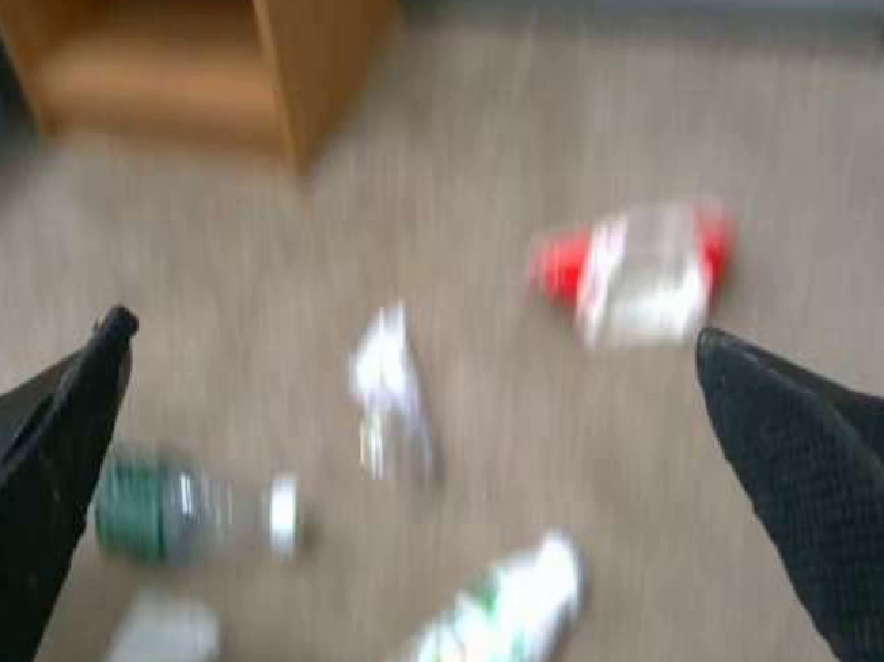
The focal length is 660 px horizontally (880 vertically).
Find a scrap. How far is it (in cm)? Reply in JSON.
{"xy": [391, 394], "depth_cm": 53.0}
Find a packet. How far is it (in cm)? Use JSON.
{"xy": [484, 654], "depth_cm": 38.8}
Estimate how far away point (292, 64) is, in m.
0.69
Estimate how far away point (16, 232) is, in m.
0.79
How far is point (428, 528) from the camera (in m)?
0.48
